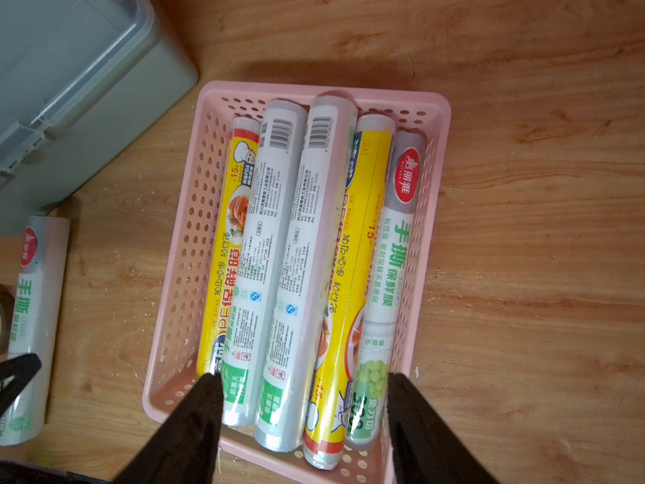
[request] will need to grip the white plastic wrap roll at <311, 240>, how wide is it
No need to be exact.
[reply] 45 millimeters.
